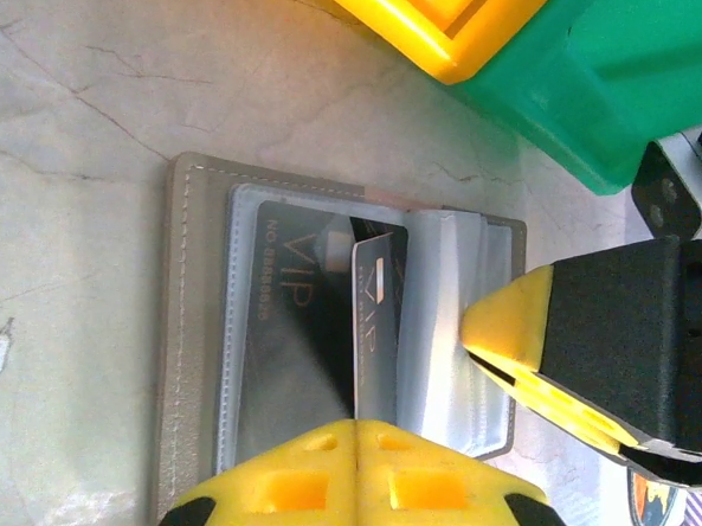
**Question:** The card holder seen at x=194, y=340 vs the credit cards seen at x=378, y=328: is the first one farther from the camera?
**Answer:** No

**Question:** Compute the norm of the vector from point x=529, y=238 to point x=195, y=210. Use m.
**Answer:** Looks like 0.167 m.

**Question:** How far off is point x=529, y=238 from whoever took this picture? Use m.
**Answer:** Maybe 0.222 m.

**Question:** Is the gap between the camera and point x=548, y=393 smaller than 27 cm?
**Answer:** Yes

